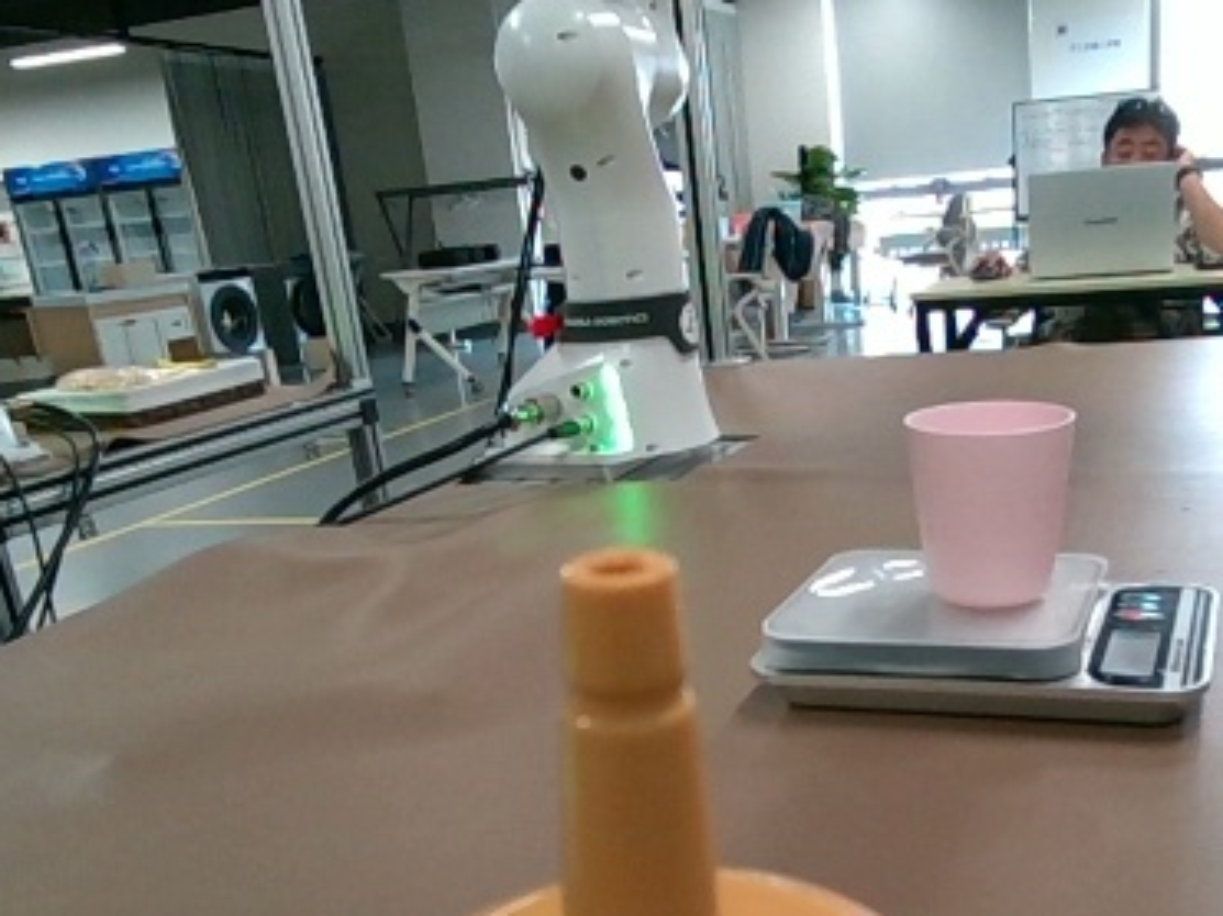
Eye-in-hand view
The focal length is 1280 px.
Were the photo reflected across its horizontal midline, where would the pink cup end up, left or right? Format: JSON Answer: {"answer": "right"}
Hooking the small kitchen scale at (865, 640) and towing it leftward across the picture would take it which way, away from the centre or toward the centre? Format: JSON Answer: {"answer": "toward the centre"}
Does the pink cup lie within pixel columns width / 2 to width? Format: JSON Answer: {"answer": "yes"}
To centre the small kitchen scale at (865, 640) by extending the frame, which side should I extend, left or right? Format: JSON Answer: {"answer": "right"}
